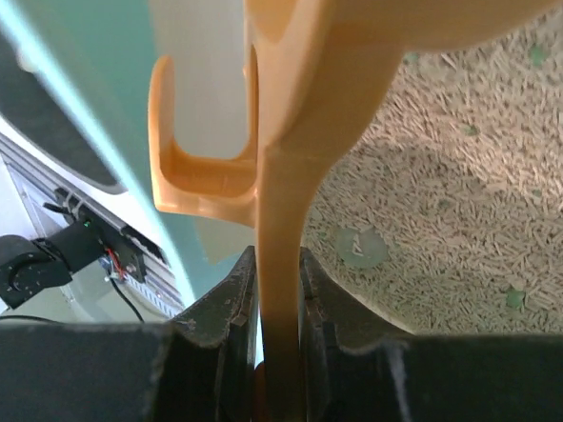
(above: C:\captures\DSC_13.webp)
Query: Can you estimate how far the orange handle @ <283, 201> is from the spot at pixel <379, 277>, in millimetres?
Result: 170
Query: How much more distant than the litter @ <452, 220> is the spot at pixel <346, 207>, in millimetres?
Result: 35
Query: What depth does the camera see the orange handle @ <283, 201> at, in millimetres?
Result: 84
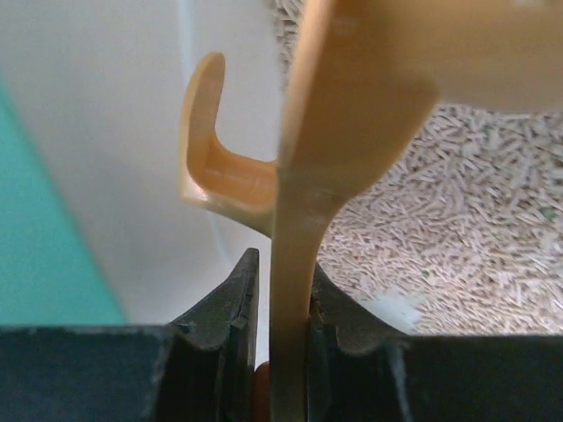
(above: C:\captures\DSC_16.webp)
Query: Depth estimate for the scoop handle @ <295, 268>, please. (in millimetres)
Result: 88
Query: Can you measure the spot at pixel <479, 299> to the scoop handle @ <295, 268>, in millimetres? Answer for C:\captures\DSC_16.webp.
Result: 90
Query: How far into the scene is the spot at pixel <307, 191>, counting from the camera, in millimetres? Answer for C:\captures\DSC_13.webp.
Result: 83
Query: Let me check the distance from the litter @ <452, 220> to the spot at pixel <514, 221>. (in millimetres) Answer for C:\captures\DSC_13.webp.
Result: 27
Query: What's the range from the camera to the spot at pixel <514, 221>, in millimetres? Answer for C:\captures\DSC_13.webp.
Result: 171
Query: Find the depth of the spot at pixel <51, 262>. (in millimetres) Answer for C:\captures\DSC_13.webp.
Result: 487
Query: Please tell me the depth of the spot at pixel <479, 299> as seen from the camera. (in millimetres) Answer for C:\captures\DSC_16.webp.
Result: 139
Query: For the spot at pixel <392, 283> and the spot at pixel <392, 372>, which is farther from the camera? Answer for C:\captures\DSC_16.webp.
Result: spot at pixel <392, 283>
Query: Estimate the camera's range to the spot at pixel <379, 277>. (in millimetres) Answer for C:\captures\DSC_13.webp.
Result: 236
